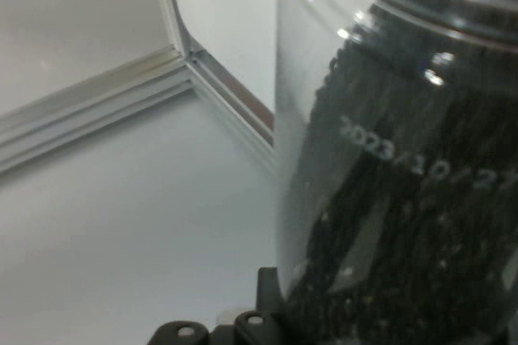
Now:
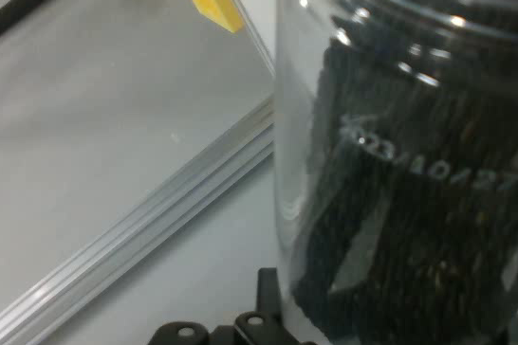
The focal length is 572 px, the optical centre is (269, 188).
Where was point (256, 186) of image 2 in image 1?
[126, 135]
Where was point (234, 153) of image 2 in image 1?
[111, 96]
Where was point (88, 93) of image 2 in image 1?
out of view
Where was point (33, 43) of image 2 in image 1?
out of view
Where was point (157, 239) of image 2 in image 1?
[3, 163]
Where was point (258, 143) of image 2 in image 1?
[138, 93]
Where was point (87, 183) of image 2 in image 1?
out of view
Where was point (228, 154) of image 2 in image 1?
[103, 95]
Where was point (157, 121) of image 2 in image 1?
[30, 44]
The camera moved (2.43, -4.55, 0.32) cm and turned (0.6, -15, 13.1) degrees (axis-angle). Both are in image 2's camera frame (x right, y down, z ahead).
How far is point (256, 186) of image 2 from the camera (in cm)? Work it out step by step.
In image 1: (126, 135)
Lens distortion: small
With the camera's turn undone = (126, 135) rotated by (-0.6, 15, -13.1) degrees = (270, 159)
Parallax in y = 159 − 186 = -27 px
Pixels from centre = 159 − 188 = -29 px
Depth = (focal length × move down − pixels from centre × move ahead) / parallax = (572 × (-4.55) − (-29) × 0.32) / (-27) = (-2602.6 − (-9.28)) / (-27) = -2593.32 / (-27) = 96.0 cm
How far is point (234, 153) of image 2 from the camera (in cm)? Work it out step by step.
In image 1: (111, 96)
Lens distortion: small
With the camera's turn undone = (111, 96) rotated by (-0.6, 15, -13.1) degrees = (248, 126)
Parallax in y = 126 − 153 = -27 px
Pixels from centre = 126 − 188 = -62 px
Depth = (focal length × move down − pixels from centre × move ahead) / parallax = (572 × (-4.55) − (-62) × 0.32) / (-27) = (-2602.6 − (-19.84)) / (-27) = -2582.76 / (-27) = 95.7 cm
